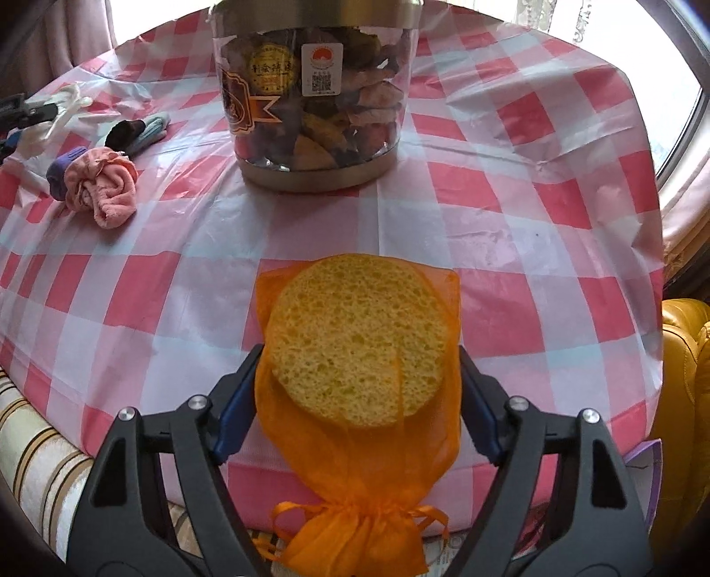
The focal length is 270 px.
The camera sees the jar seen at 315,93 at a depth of 4.6 inches.
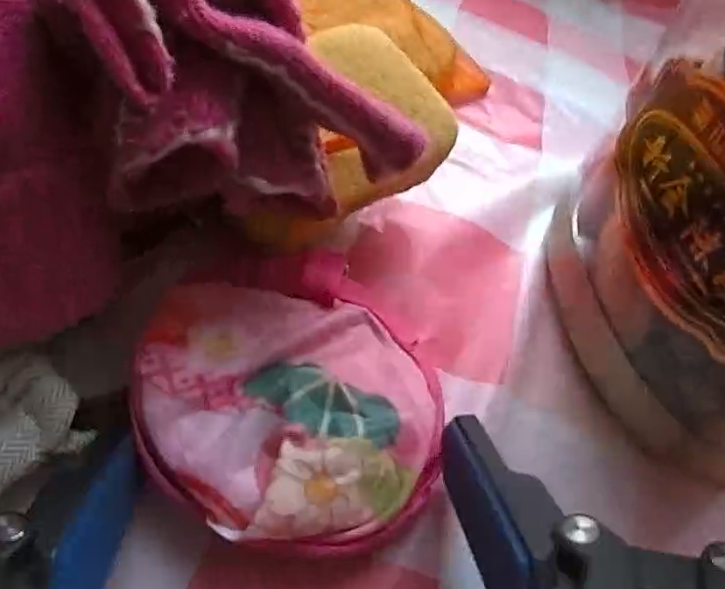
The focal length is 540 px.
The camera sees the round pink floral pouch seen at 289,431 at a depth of 4.0 inches.
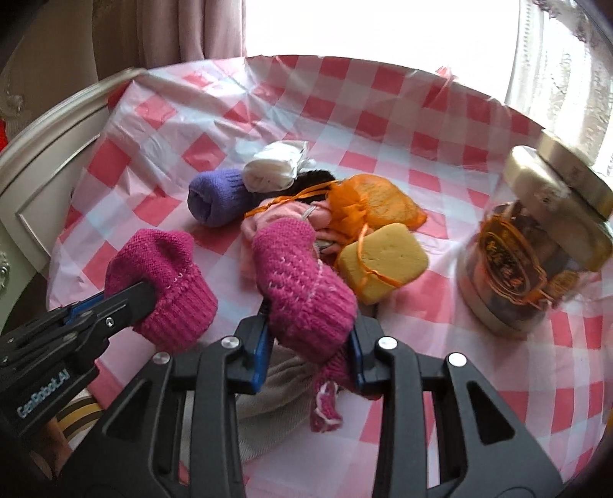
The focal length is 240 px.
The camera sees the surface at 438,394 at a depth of 2.4 inches.
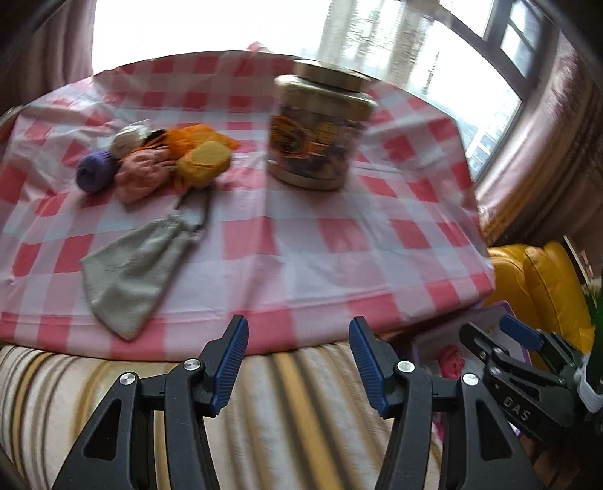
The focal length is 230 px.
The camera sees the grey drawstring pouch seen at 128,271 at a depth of 6.6 inches.
